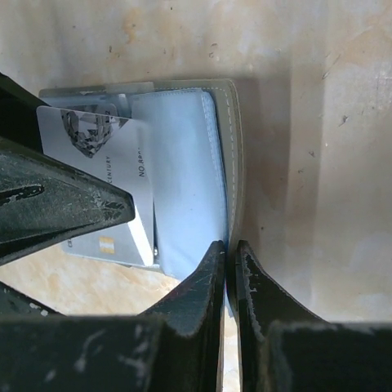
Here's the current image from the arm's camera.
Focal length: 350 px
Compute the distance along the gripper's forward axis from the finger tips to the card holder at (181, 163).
3.1 centimeters
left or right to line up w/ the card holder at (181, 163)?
left
